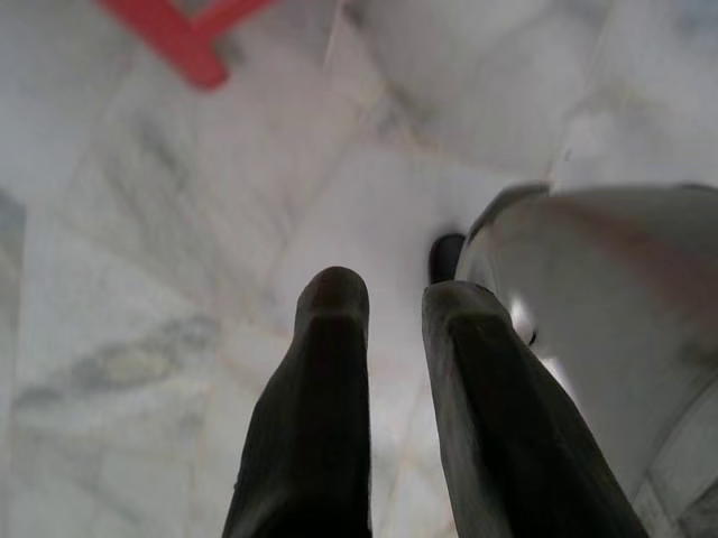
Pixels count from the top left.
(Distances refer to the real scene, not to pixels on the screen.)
- What's the length of the vector from pixel x=157, y=215 to pixel x=471, y=186?
- 17.7 in
- Give a pixel on the floor, and its distance along the optical axis in inches.
- x=145, y=279, 26.7 in
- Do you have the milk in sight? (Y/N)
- N
